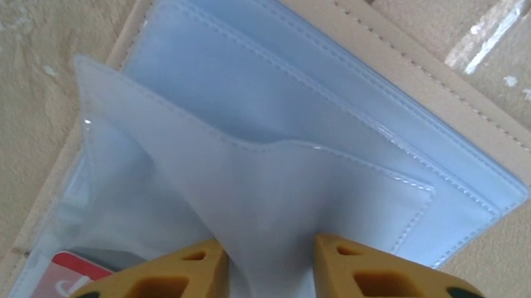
Input: Along the hand's own axes, what displacement gets it to the stacked blue pockets located at column 340, row 118?
Output: 16 millimeters right, 39 millimeters up, 3 millimeters forward
